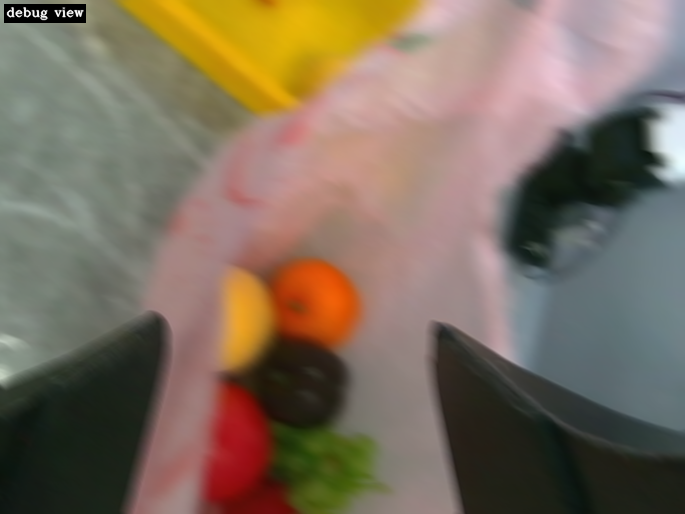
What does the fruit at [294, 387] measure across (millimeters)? 68
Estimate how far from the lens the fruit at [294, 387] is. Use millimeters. 333
